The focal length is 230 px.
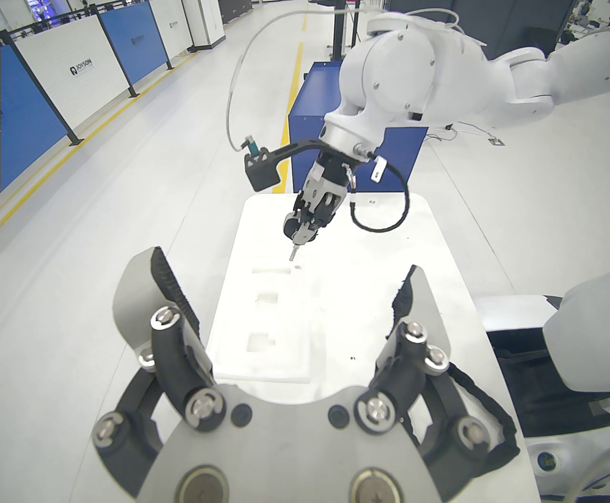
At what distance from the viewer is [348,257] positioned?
2.007 ft

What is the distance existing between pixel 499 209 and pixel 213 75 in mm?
4386

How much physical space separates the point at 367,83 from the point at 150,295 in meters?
0.274

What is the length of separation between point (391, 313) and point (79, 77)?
4143mm

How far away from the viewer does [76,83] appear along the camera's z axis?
8.088 feet

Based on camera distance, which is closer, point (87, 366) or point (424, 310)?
point (424, 310)

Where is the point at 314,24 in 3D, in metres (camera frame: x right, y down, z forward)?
(0.578, -5.929, 5.484)

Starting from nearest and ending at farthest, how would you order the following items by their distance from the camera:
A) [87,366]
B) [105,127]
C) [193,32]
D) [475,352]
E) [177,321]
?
1. [177,321]
2. [475,352]
3. [87,366]
4. [105,127]
5. [193,32]

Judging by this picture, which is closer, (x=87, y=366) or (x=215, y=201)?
(x=87, y=366)

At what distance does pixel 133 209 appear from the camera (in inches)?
68.26

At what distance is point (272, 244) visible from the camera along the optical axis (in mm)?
655

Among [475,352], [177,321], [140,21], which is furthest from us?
[140,21]

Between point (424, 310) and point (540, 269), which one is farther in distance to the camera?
point (540, 269)

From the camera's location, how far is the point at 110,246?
1.522 metres

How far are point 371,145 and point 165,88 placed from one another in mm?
4632

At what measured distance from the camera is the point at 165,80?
375.4 centimetres

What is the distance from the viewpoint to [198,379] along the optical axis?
0.069 m

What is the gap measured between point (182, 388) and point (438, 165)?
2355 millimetres

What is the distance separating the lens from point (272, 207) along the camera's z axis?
755 mm

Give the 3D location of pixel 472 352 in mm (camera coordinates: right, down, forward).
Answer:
(367, 195, 443)

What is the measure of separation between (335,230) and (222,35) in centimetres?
706.1

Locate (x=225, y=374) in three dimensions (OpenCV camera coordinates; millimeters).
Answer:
(-121, 218, 413)

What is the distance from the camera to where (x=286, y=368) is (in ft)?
1.363
